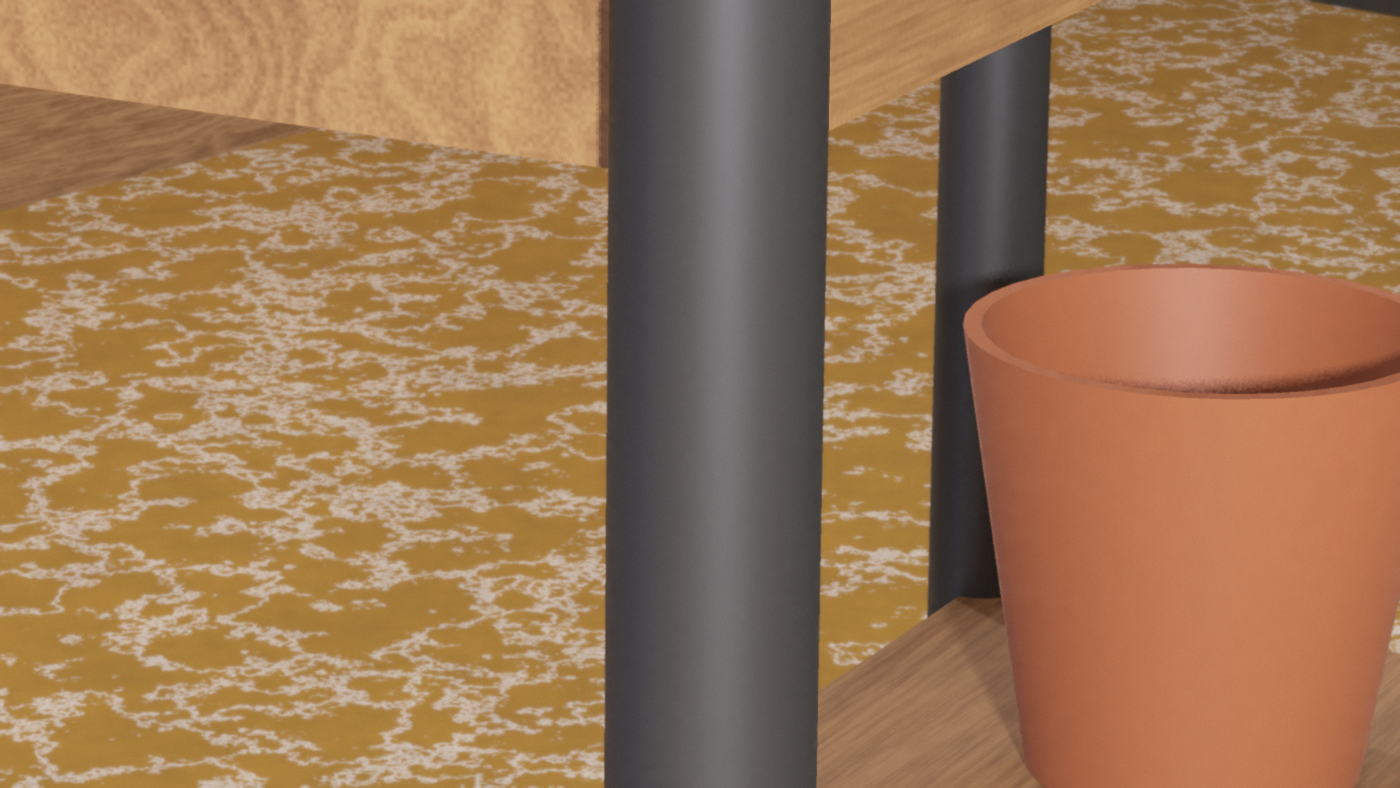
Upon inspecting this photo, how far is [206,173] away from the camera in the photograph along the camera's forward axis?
4853 millimetres

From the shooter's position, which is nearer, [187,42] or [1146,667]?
[187,42]

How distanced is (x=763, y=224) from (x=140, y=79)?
70 mm

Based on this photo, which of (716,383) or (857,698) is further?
(857,698)

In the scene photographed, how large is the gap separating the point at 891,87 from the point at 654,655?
0.064 m

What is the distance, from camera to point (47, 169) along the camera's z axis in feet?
15.593

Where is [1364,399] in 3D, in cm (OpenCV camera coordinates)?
(10.6, 0.1, 87.9)

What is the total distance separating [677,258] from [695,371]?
11 millimetres

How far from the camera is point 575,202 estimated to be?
4771mm

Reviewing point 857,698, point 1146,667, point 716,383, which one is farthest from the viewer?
point 857,698

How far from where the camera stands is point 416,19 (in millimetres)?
508

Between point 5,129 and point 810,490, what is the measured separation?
13.953 ft

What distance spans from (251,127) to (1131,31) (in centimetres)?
97.2

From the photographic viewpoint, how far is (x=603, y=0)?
19.63 inches

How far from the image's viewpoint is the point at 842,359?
4.315m

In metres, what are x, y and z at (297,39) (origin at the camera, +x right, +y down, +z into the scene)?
(-0.038, -0.033, 0.515)

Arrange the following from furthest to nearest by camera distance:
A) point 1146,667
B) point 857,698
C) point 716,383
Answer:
1. point 857,698
2. point 1146,667
3. point 716,383

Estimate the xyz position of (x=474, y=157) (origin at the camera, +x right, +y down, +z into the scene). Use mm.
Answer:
(-202, -212, 4918)

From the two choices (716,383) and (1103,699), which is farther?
(1103,699)

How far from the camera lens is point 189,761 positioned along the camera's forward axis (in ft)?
11.290

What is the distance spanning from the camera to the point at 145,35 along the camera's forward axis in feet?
1.715

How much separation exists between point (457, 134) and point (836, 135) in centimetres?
450.9

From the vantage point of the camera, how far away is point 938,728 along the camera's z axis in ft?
3.108
